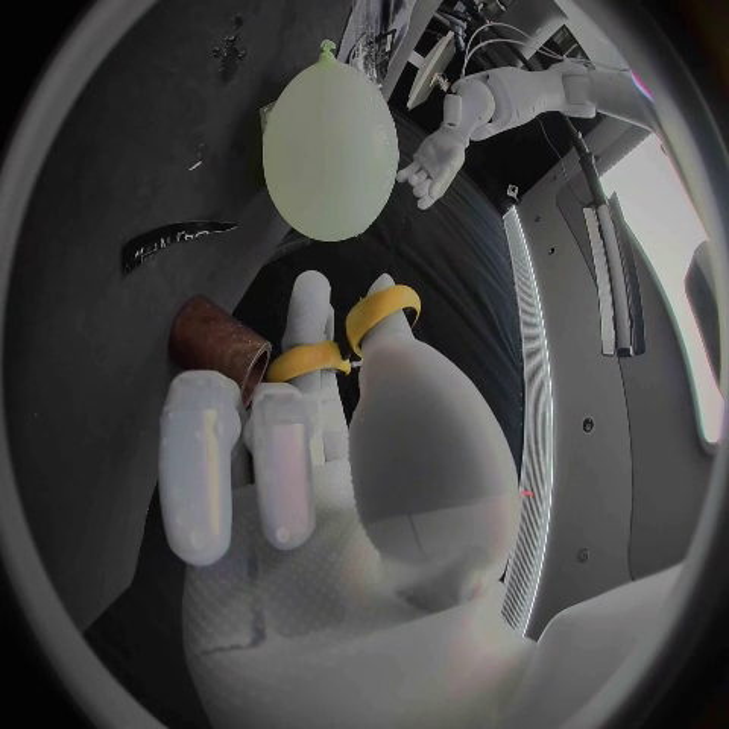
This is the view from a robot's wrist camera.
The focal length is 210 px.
Of the spot at pixel (391, 161) and the spot at pixel (473, 318), the camera is closer to the spot at pixel (391, 161).
Of the spot at pixel (245, 219) and the spot at pixel (222, 199), the one farther from the camera is the spot at pixel (245, 219).
The depth gap between the spot at pixel (242, 347) and the farther spot at pixel (488, 309) is 1.107 m.
Straight-line distance, the spot at pixel (242, 347) to the spot at pixel (222, 199): 0.141 m.
In this image, the depth of the spot at pixel (400, 189) is roughly 1.180 m.
